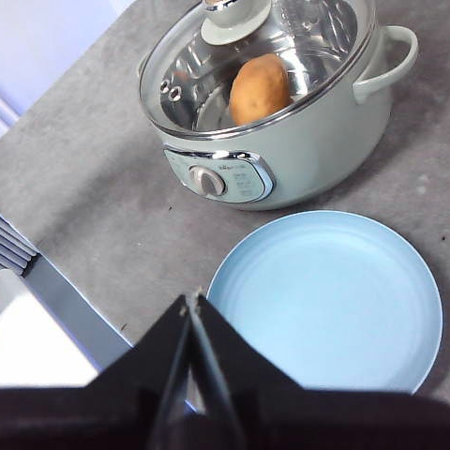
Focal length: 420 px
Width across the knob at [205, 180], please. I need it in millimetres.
about 41 mm
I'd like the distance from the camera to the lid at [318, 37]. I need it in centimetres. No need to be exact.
about 45 cm
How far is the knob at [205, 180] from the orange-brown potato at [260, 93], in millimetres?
about 108 mm
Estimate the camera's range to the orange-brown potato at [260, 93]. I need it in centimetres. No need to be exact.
about 43 cm
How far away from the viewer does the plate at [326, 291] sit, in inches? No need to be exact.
about 15 in
